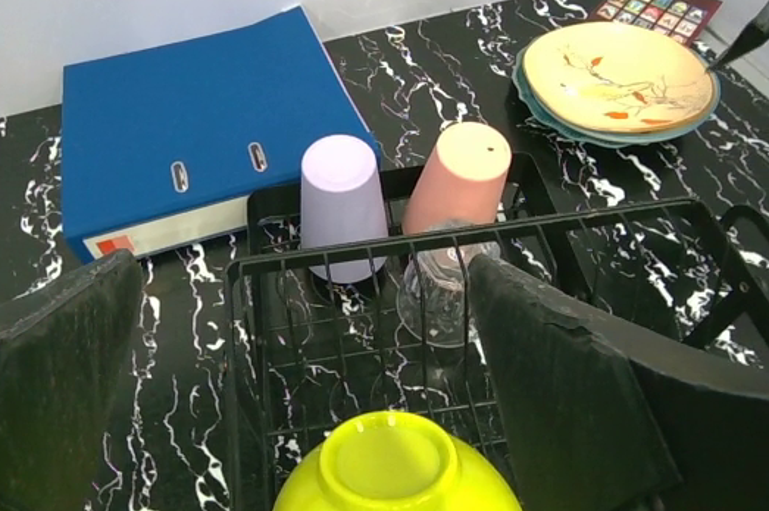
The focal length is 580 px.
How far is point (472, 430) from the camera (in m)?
0.479
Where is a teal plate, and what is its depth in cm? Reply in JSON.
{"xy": [612, 141], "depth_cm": 61.4}
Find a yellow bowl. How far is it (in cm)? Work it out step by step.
Position in the image: (612, 78)
Endpoints: (527, 77), (712, 77)
Apparent span = 712 − 527 = 185 px
Real span ≈ 20.0 cm
Depth = focal length × real span / apparent span = 580 × 20.0 / 185 = 62.7 cm
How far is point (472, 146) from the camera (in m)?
0.467
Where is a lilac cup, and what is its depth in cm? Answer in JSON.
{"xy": [341, 190], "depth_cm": 44.6}
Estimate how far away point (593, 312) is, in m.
0.103
